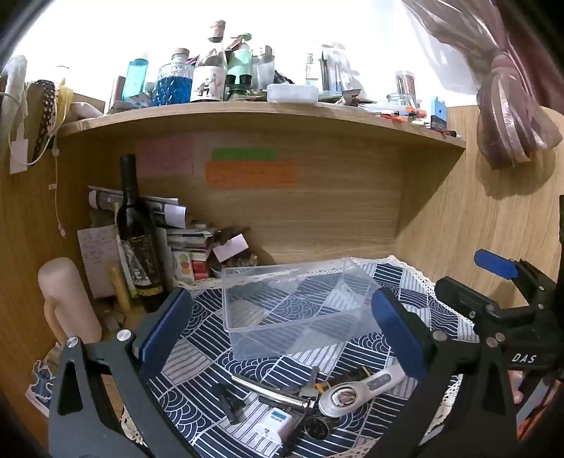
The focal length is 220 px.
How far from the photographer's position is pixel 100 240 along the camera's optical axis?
0.304 metres

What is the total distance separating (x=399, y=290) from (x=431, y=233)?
0.161m

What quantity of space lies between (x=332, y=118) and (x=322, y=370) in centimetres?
35.1

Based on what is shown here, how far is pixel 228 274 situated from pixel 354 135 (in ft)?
1.301

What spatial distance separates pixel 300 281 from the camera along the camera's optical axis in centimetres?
45.6

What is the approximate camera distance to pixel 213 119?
28.9cm

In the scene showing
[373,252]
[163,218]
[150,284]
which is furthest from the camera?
[373,252]

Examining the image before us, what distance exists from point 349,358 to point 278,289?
221 millimetres

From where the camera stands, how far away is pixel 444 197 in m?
0.391

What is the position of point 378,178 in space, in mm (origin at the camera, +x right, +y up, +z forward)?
(258, 132, 526)

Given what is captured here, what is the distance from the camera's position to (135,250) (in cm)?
29.0

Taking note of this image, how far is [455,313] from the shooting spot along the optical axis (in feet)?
1.053

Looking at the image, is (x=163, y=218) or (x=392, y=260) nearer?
(x=163, y=218)

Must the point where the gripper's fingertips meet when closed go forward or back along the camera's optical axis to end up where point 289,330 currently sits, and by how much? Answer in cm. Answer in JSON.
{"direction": "forward", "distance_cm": 13.1}

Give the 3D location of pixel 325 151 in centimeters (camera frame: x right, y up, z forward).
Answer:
(10.4, 18.2, 48.4)

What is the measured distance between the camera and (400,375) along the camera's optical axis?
220mm

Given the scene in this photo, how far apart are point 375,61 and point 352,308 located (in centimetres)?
64.6

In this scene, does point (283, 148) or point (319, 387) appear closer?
point (319, 387)

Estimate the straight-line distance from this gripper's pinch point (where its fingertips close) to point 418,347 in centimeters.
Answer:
8.8

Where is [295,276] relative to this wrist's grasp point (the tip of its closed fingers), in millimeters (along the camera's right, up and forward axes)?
(30, -64, 310)

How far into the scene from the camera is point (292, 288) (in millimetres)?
456

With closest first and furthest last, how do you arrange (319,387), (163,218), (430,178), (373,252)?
(319,387) → (163,218) → (430,178) → (373,252)

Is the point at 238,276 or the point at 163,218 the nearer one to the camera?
the point at 163,218

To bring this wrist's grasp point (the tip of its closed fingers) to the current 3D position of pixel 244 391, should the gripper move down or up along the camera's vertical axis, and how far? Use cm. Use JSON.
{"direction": "down", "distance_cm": 17.5}

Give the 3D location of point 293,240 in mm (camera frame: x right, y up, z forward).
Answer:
(28, -30, 544)

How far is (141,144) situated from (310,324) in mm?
506

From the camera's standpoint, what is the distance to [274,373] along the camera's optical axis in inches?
9.75
